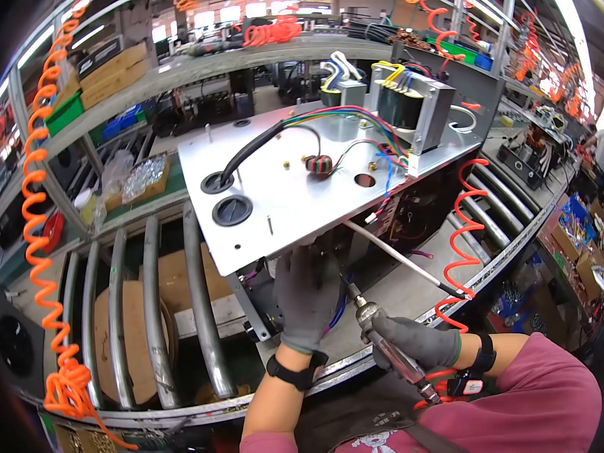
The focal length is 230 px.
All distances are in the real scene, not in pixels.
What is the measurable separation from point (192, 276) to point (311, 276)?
36.4 centimetres

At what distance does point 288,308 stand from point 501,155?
1.188 meters

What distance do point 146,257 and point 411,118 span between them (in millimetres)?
703

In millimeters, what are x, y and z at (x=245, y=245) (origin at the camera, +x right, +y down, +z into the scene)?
(-48, 16, 193)

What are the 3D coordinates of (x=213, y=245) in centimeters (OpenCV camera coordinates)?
(-7.8, 1.6, 19.4)

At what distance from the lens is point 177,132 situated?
1022 mm

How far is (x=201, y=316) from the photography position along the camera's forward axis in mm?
461

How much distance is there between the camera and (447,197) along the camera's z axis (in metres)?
0.533

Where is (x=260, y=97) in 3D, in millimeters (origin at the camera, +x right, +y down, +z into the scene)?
(-253, -736, 1169)

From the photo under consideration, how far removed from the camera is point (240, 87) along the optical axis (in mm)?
960

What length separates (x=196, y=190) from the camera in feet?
0.807

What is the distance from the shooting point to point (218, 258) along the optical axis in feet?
0.606

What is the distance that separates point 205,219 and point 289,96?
3.569 feet

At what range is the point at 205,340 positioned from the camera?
42.1cm

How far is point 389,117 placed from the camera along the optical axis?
286 mm

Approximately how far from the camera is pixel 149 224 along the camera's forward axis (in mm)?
642

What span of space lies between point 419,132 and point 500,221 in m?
0.710

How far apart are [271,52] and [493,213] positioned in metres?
0.964
